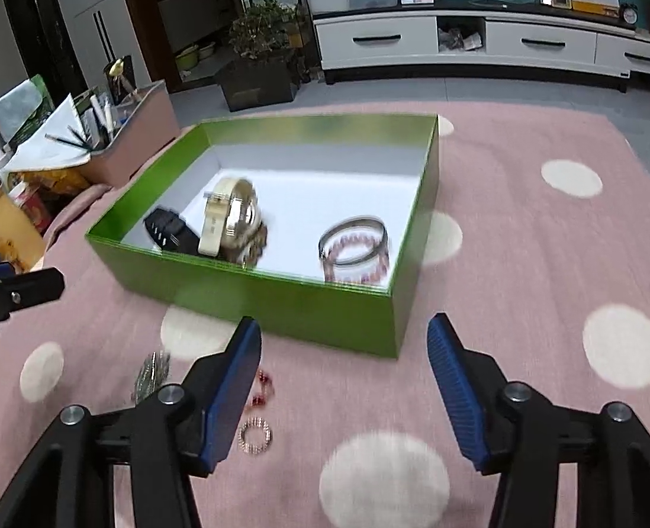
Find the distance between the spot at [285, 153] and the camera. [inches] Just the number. 15.4
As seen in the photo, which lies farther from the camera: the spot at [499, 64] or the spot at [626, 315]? spot at [499, 64]
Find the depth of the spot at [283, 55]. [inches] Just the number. 63.5
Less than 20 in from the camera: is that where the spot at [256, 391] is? yes
